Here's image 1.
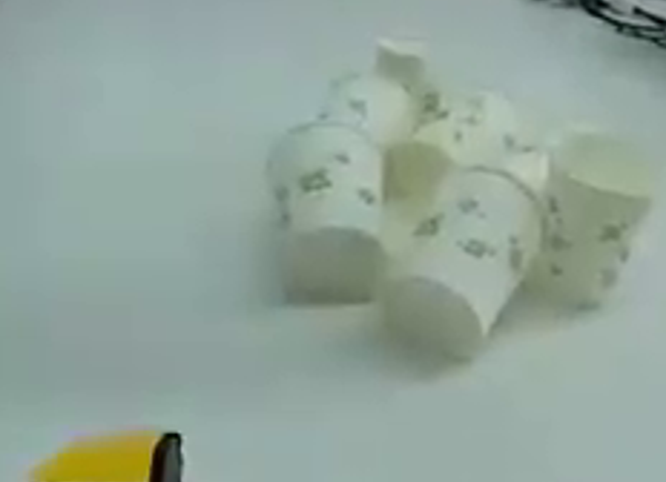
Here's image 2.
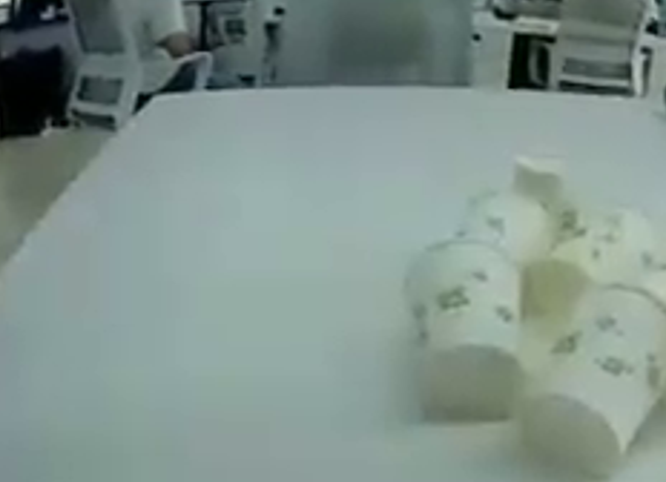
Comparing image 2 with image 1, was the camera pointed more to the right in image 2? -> No.
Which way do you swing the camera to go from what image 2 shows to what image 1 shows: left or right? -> Right.
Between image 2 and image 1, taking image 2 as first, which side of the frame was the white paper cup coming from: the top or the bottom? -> The bottom.
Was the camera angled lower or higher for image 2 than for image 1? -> Higher.
